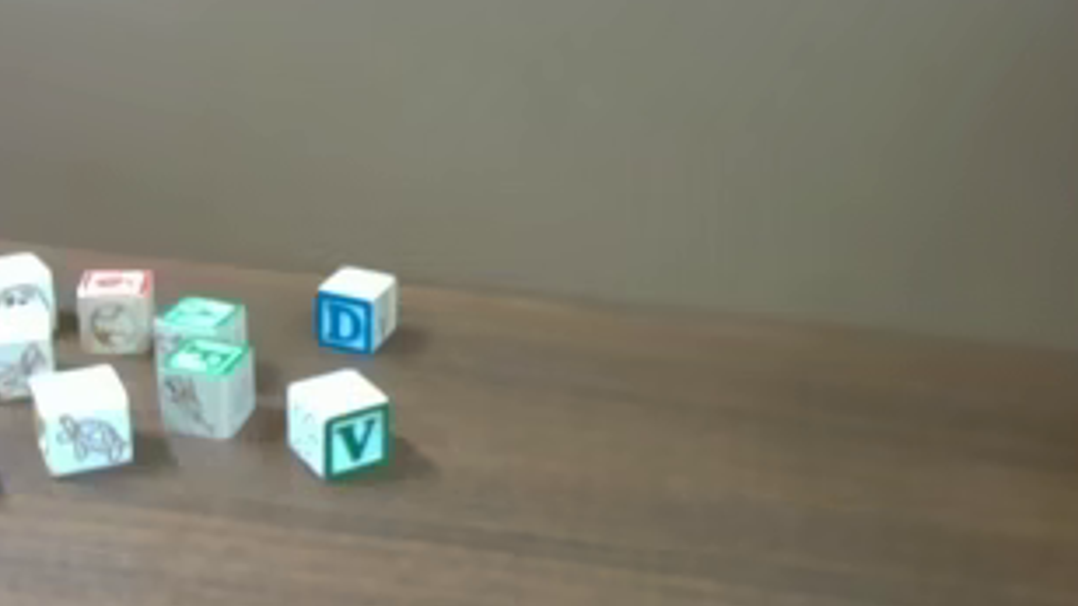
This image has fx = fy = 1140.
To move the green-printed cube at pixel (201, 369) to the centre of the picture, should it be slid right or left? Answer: right
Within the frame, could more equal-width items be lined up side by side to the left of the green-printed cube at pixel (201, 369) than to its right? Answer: no
